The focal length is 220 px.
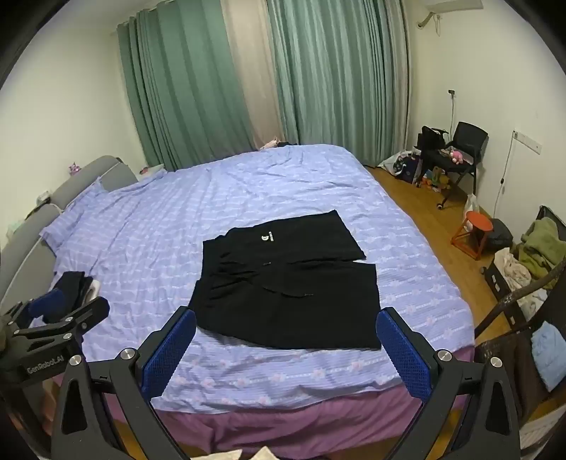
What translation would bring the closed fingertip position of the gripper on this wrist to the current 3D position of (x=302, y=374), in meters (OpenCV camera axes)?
(0.035, 0.240, 0.267)

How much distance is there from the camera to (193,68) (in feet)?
5.349

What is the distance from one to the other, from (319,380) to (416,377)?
38.7 centimetres

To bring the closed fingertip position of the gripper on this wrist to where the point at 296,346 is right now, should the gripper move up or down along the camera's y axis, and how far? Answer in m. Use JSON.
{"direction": "down", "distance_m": 0.194}

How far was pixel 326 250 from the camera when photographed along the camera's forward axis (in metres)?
0.668

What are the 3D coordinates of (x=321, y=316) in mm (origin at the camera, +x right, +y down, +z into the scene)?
(85, 178, 496)

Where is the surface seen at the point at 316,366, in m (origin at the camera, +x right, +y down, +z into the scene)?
(0.067, 0.262, 0.405)

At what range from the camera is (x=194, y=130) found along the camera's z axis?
2.121 meters

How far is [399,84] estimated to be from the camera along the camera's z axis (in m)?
1.795

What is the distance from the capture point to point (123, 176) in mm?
1533

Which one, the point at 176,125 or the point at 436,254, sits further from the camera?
the point at 176,125

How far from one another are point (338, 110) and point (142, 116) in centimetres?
230.7

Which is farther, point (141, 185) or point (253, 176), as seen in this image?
point (141, 185)

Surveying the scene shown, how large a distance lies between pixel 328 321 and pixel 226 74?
7.901ft

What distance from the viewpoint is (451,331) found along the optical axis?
0.406 m

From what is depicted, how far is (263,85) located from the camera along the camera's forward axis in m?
1.864

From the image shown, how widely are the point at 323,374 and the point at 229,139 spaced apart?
8.080ft

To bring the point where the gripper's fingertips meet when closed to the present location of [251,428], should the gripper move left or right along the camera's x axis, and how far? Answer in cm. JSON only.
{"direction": "left", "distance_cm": 8.0}

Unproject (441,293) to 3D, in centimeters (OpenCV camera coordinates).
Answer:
(45.7, 15.0, 50.7)

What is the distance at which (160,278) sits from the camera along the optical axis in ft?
2.206

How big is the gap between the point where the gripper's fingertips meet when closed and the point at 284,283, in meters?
0.451

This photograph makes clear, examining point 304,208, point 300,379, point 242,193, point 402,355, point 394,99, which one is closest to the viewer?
point 402,355

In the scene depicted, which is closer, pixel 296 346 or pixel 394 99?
pixel 296 346

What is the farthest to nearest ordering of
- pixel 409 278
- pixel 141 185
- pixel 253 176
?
pixel 141 185 > pixel 253 176 > pixel 409 278

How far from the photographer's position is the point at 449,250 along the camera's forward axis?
4.289 ft

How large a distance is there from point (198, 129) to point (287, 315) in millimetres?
2393

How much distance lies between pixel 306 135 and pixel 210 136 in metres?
1.098
